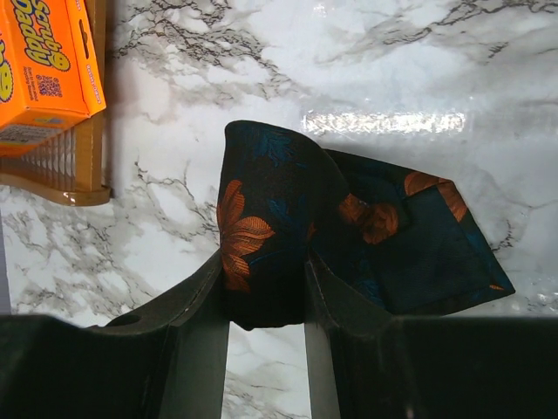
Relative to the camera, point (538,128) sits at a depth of 0.139m.
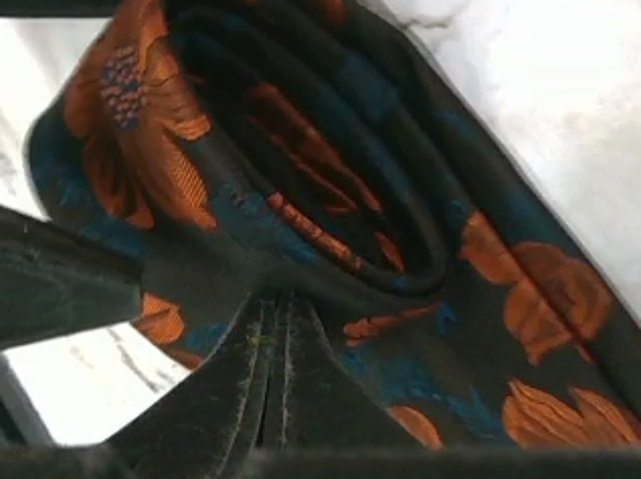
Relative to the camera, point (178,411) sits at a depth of 0.091m.
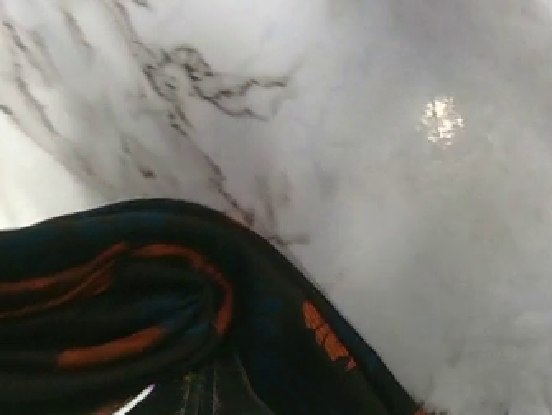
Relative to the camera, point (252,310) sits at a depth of 0.135m.
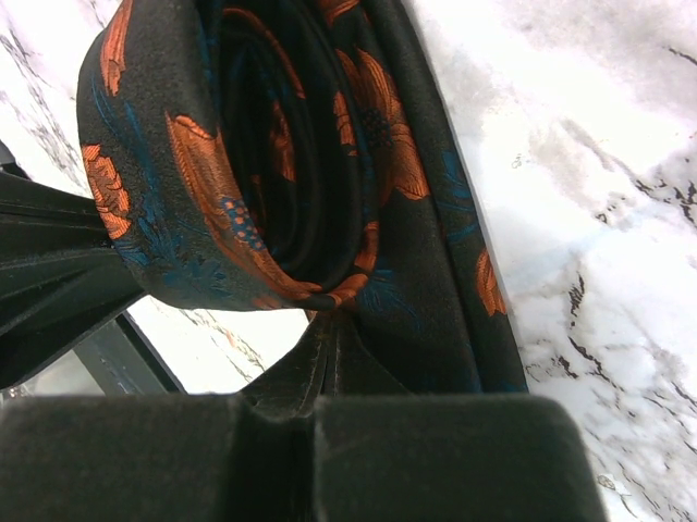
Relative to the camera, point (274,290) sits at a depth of 0.090m.
